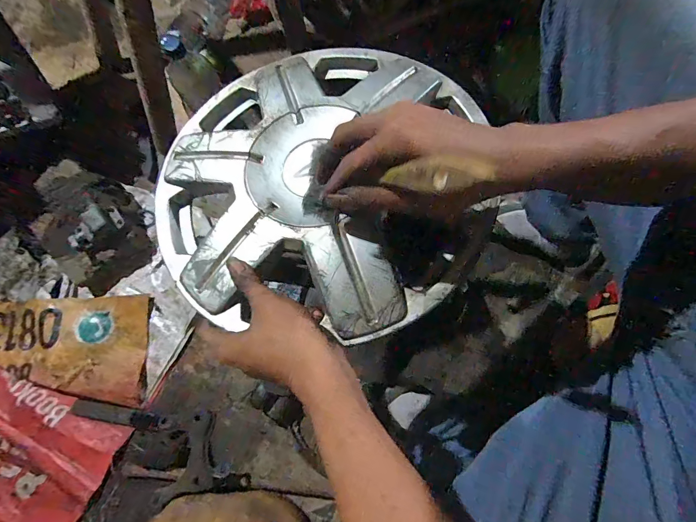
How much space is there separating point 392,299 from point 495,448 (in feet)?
0.704

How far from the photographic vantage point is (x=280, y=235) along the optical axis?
0.336m

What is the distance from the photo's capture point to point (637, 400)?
0.364 m

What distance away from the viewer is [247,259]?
1.092ft

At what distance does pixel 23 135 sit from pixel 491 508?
3.365 feet

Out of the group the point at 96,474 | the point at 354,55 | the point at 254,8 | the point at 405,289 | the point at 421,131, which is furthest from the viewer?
the point at 254,8

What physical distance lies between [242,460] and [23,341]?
20.87 inches

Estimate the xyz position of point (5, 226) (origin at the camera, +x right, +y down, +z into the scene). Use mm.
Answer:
(-748, -76, 781)

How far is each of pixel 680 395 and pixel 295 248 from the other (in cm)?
39.9

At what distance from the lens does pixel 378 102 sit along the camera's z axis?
1.252ft

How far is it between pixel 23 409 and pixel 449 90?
97.3 centimetres

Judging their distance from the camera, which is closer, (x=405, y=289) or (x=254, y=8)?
(x=405, y=289)

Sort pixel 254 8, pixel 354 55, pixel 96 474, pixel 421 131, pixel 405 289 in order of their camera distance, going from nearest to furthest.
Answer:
pixel 421 131, pixel 405 289, pixel 354 55, pixel 96 474, pixel 254 8

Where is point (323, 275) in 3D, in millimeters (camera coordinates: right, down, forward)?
(-22, 13, 322)

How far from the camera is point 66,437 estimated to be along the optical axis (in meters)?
0.709

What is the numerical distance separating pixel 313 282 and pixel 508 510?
0.935 feet

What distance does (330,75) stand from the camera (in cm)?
44.9

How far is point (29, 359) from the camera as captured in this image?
0.743 m

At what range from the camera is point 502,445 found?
382 millimetres

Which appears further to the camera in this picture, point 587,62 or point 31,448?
point 31,448

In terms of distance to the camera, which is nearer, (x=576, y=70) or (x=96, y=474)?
(x=576, y=70)

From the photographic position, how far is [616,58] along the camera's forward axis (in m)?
0.425

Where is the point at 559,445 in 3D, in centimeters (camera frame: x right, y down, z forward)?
(21.8, 19.0, 36.8)
